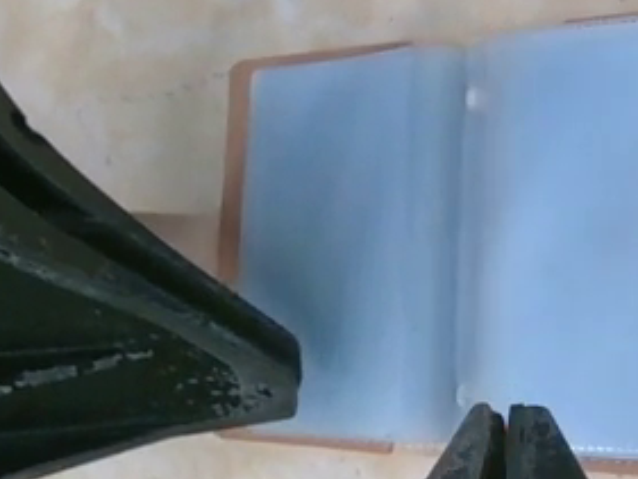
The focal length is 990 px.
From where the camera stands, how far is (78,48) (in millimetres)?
334

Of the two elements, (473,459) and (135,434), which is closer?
(473,459)

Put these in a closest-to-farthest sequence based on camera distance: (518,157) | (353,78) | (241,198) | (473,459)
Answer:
(473,459) → (518,157) → (353,78) → (241,198)

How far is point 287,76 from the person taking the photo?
0.27 meters

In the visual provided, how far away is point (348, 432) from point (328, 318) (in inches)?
1.14

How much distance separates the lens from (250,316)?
9.05 inches

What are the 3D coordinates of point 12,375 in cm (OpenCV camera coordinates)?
(-6.0, 2.8, 21.5)

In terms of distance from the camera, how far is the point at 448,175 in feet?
0.78

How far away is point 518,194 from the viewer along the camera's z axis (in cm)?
22.5

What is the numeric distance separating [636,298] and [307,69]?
11.2 centimetres

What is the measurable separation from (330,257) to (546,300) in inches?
2.40

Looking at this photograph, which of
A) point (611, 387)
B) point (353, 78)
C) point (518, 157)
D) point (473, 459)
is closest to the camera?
point (473, 459)

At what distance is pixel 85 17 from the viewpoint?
1.095ft

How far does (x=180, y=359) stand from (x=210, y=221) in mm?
75

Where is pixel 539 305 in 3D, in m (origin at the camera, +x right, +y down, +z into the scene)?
(0.050, 0.015, 0.219)

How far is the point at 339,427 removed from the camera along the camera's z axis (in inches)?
9.72

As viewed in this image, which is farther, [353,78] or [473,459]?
[353,78]

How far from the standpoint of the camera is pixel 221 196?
0.29 metres

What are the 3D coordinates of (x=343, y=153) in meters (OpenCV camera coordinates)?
(0.007, -0.022, 0.257)

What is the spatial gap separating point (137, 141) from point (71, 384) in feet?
0.36

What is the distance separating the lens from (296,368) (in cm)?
23.1

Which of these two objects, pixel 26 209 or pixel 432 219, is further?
pixel 432 219

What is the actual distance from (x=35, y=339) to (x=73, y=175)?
0.04 m
